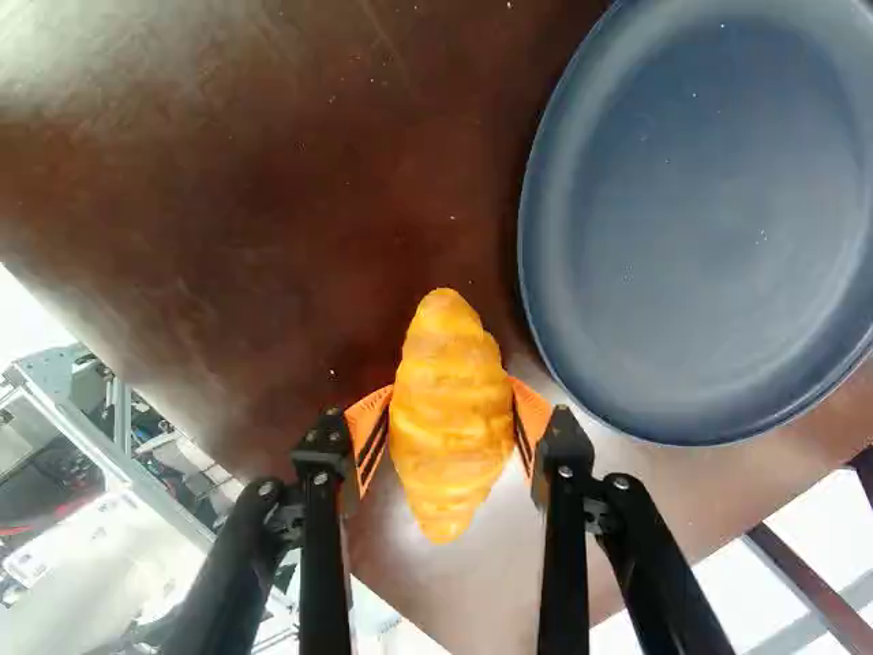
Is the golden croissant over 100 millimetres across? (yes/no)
No
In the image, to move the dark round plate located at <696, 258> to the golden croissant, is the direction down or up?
Down
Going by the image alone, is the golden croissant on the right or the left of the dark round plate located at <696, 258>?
Left
